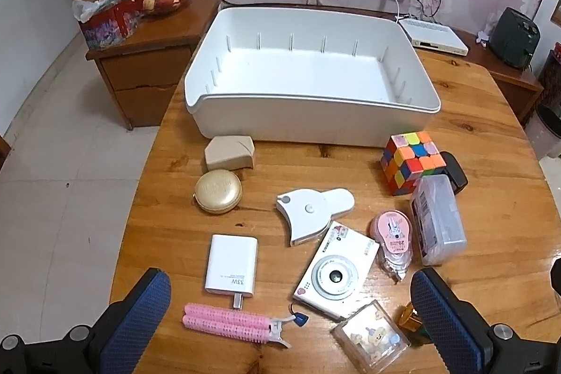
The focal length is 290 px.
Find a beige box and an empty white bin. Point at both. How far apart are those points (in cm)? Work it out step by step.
Beige box: pixel (229, 152), depth ≈ 32.8 cm
Empty white bin: pixel (311, 81), depth ≈ 43.6 cm
Difference in the image plane ≈ 16.5 cm
Depth difference = 43.6 - 32.8 = 10.8 cm
Distance = sqrt(difference in the image plane^2 + depth difference^2) = sqrt(16.5^2 + 10.8^2) = 19.7 cm
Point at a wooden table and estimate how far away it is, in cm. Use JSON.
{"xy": [499, 156], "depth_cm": 37.9}
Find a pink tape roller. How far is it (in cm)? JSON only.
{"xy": [392, 238], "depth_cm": 28.6}
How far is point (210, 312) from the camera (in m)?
0.237
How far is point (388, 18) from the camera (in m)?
1.186
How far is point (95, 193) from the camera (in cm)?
105.0
